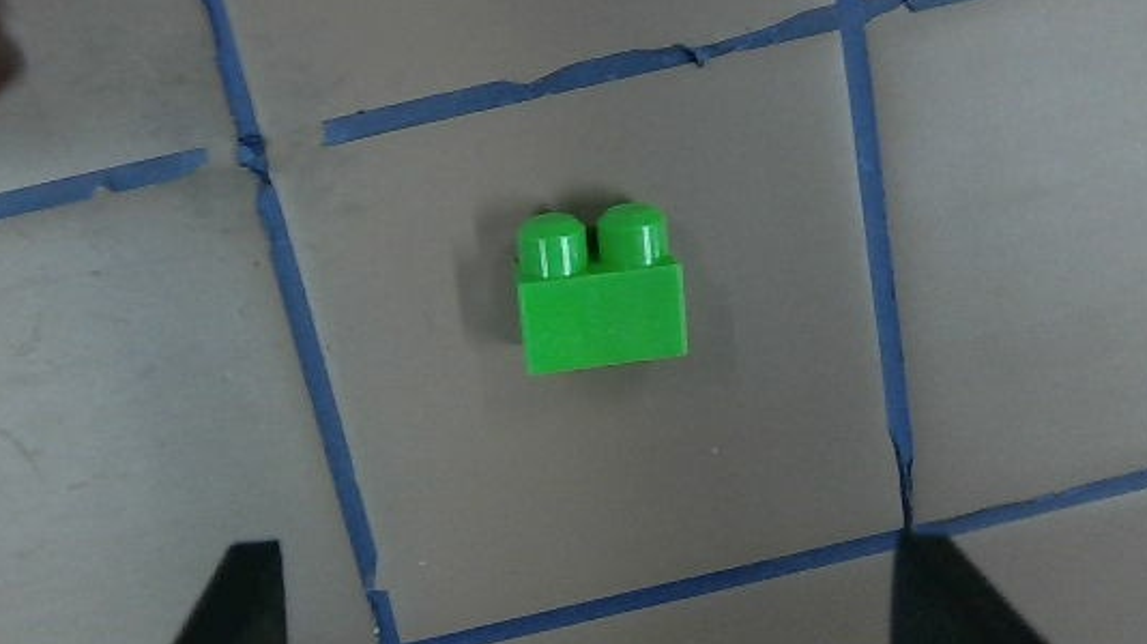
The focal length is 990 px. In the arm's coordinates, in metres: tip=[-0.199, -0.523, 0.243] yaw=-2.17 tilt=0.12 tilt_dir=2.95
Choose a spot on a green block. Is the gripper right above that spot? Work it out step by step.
Green block: at (606, 303)
Where the gripper would land: (515, 237)
Offset right in the image ~ 0.034 m
Offset up in the image ~ -0.024 m
Image right, in the arm's axes = (cos(yaw), sin(yaw)) = (cos(-2.17), sin(-2.17)) = (-0.564, -0.826)
Image up, in the arm's axes = (-sin(yaw), cos(yaw)) = (0.826, -0.564)
Move = offset right * image right + offset up * image up = 0.034 * (-0.564, -0.826) + (-0.024) * (0.826, -0.564) = (-0.039, -0.015) m
New position = tip + move = (-0.199, -0.523) + (-0.039, -0.015) = (-0.238, -0.538) m
Length of the move = sqrt((-0.039)**2 + (-0.015)**2) = 0.042 m
Lined up (within 0.02 m)? 0.042 >= 0.02, so no
